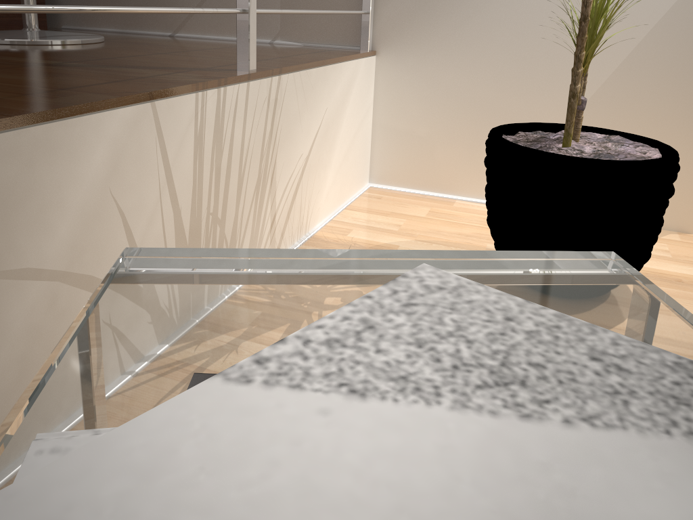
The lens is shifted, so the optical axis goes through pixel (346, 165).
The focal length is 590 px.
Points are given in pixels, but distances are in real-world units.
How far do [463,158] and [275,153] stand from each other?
2.55ft

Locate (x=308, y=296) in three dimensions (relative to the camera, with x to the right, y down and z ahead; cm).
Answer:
(-3, 9, 40)

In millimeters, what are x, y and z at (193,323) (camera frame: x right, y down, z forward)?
(-92, 96, 357)

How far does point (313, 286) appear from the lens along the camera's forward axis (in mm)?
411

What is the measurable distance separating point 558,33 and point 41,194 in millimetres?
1439

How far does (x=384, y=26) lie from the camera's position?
6.12ft

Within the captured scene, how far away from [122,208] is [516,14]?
129 cm

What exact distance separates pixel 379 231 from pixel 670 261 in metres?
0.74

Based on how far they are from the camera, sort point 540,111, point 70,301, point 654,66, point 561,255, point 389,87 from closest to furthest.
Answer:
point 561,255 < point 70,301 < point 654,66 < point 540,111 < point 389,87

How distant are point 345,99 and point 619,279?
1287 mm

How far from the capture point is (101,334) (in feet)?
1.12

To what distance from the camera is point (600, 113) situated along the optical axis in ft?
5.58

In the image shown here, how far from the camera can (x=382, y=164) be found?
1973mm

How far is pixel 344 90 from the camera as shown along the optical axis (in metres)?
1.67

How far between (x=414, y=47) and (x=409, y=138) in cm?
29

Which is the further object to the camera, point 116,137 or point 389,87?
point 389,87

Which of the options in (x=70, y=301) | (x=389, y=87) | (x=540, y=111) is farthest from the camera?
(x=389, y=87)

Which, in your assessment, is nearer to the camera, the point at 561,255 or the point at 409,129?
the point at 561,255

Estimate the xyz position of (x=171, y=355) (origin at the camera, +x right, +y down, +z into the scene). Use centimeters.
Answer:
(-10, 10, 32)

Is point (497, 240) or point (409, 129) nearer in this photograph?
point (497, 240)

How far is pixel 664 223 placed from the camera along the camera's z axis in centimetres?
171

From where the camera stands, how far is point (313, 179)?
154 centimetres

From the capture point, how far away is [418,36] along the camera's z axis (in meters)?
1.83
